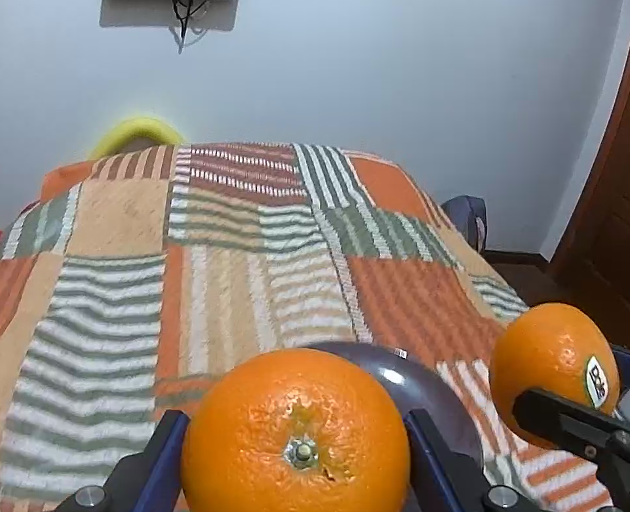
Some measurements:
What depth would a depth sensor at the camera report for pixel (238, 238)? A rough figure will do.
49cm.
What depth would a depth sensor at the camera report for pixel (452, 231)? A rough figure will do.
68cm.
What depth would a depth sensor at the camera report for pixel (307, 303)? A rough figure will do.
41cm.
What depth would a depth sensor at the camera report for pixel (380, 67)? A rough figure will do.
132cm.
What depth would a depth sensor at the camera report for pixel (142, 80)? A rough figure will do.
110cm.
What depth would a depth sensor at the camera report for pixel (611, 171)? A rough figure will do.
167cm.
